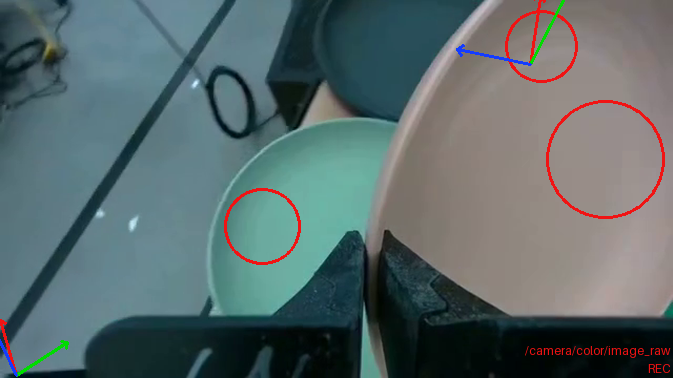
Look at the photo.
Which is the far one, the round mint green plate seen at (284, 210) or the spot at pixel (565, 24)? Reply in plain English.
The round mint green plate seen at (284, 210).
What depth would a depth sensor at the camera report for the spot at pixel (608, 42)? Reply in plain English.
Close to 133 millimeters.
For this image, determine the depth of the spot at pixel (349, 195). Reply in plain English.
Somewhere near 253 millimeters.
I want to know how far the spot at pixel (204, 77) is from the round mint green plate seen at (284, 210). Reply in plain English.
It comes to 1598 millimeters.
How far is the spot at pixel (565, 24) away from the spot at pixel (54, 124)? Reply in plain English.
That's roughly 2132 millimeters.
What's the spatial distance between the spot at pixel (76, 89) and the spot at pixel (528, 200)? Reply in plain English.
I get 2196 millimeters.
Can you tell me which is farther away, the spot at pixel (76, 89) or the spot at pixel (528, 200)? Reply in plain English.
The more distant is the spot at pixel (76, 89).
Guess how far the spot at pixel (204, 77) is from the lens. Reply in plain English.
I'd say 1619 millimeters.
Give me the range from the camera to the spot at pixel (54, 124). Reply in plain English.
Roughly 1641 millimeters.
